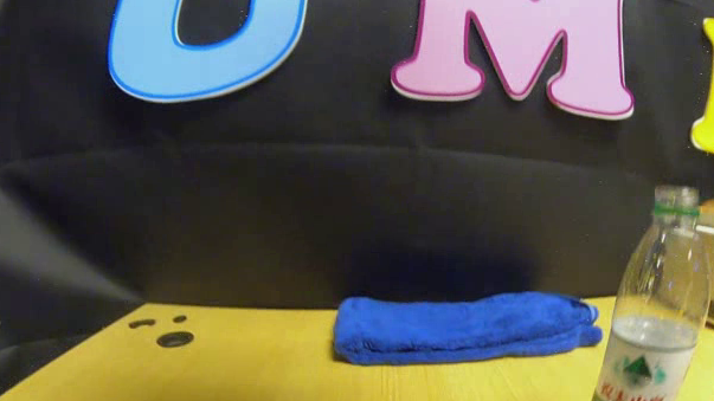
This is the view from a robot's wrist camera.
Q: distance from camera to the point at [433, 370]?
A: 35.1 centimetres
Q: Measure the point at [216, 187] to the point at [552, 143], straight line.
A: 44.4 centimetres
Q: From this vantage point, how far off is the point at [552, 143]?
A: 43.6 centimetres
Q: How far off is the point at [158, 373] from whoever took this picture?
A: 34.0 centimetres
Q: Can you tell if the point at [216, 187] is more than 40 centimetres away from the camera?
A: Yes
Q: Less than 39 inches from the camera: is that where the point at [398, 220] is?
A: Yes
